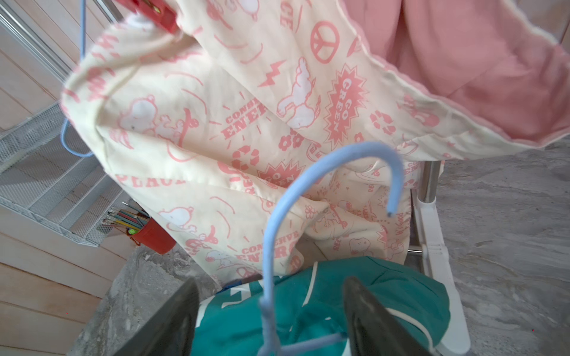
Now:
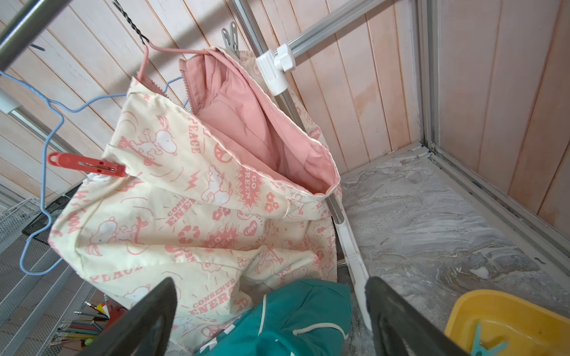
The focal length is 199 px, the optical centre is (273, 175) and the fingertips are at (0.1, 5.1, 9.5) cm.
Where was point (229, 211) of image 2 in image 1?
[300, 142]
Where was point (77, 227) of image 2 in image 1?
[100, 96]
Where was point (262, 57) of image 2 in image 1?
out of view
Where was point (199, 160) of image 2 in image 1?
[289, 42]
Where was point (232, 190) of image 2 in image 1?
[320, 110]
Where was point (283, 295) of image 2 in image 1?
[344, 268]
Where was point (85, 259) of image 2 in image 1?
[110, 147]
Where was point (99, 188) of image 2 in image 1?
[135, 41]
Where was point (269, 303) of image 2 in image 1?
[322, 271]
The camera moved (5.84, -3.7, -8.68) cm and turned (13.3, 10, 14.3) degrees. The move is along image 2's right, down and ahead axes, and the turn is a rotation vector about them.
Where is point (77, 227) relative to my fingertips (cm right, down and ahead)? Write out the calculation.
Match in image 1: (100, 96)
Lens distortion: small
With the camera's turn undone = (100, 96) rotated by (-13.3, -10, -14.3) degrees = (26, 191)
Parallax in x = 26 - 77 = -51 px
Pixels from centre = 26 - 273 = -247 px
Depth = (focal length · move right - pixels from centre · move ahead) / parallax = (199 · 5.84 - (-247) · (-8.68)) / (-51) = (1162.16 - 2143.96) / (-51) = -981.8 / (-51) = 19.3 cm
Right of the camera ≈ -19.0 cm
Down from the camera ≈ 4.8 cm
From the fingertips = (right, down, depth) - fingertips = (-19.0, 4.8, 19.3) - (0.1, 5.1, 9.5) = (-19.1, -0.3, 9.8) cm
Between the fingers? no
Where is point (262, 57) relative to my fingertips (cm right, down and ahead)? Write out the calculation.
Match in image 1: out of view, so can't triangulate
Depth by eye ≈ 26.0 cm
Right of the camera ≈ -1.4 cm
Down from the camera ≈ -14.4 cm
From the fingertips = (right, down, depth) - fingertips = (-1.4, -14.4, 26.0) - (0.1, 5.1, 9.5) = (-1.5, -19.5, 16.5) cm
Between the fingers? no
